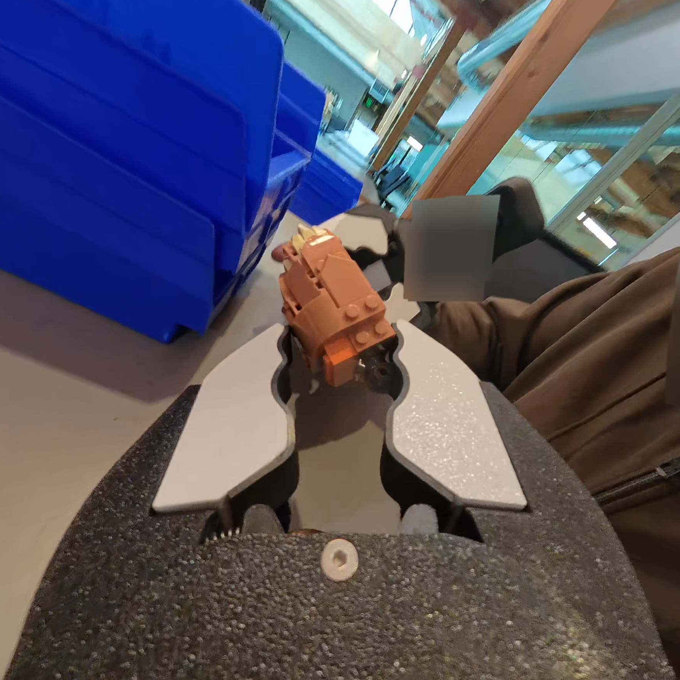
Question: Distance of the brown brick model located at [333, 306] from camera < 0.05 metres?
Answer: no

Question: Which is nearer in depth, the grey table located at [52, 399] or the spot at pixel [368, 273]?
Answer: grey table located at [52, 399]

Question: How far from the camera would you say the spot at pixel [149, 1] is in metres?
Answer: 0.116

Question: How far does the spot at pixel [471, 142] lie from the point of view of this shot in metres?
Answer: 1.443

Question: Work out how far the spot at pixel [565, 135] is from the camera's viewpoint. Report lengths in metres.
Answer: 3.999

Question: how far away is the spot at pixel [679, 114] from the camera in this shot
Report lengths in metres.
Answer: 2.185

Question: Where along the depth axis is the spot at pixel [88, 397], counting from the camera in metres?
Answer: 0.163

